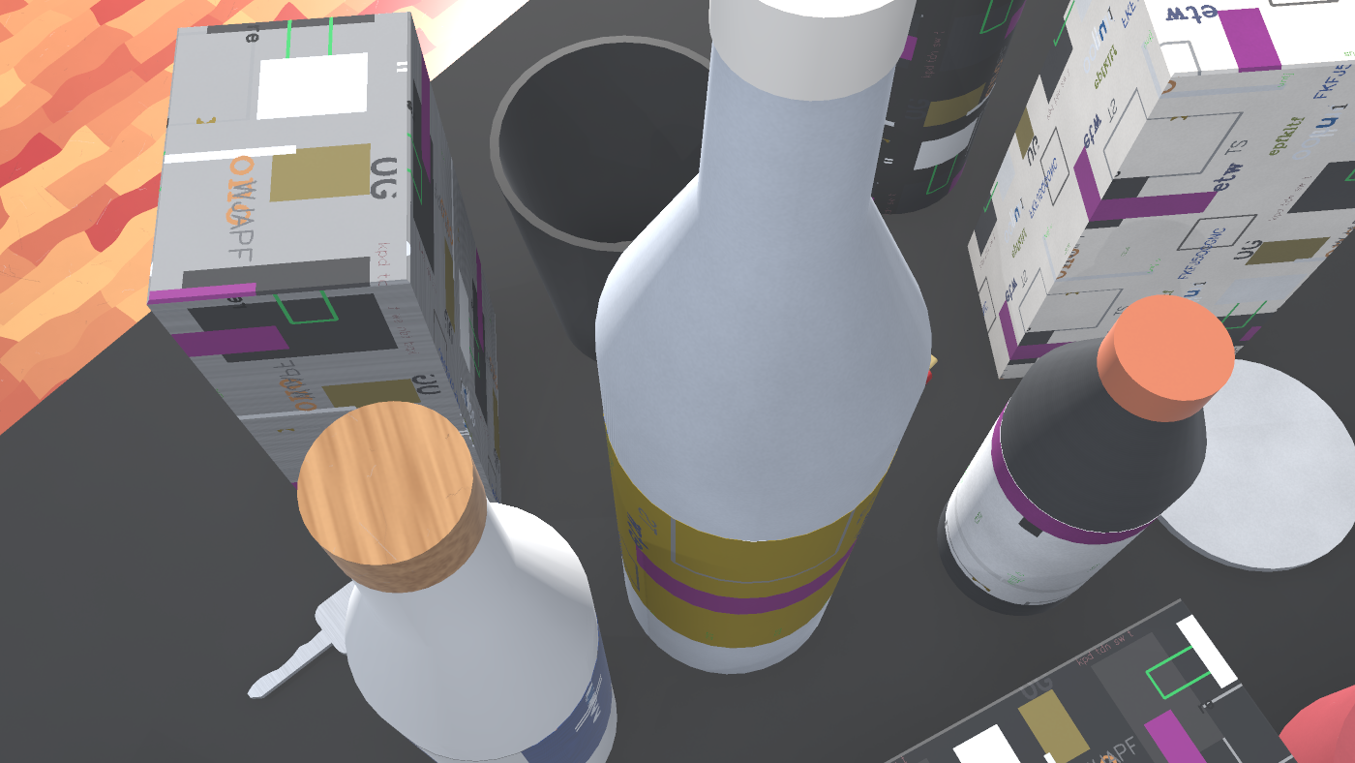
the cup at (596,159) z-depth (mm): 447
proximity winner the bottle at (1085,456) vs the coaster at (1268,475): bottle
point (487,488) minus the box at (320,234) depth (mm): 122
